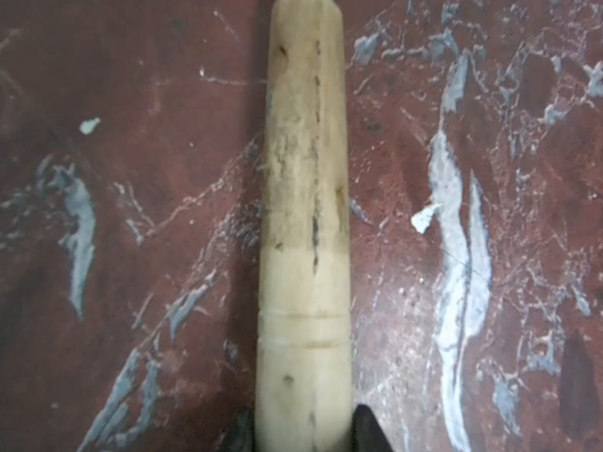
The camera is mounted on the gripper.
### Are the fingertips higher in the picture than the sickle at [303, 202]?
No.

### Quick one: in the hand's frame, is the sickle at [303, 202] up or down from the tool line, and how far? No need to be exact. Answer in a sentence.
The gripper's vertical error to the sickle at [303, 202], expressed in its own frame, is 0.05 m up.

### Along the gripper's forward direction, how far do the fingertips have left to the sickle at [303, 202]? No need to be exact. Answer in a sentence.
Depth-wise, along the approach, the sickle at [303, 202] lies in front of the fingers by 0.02 m.

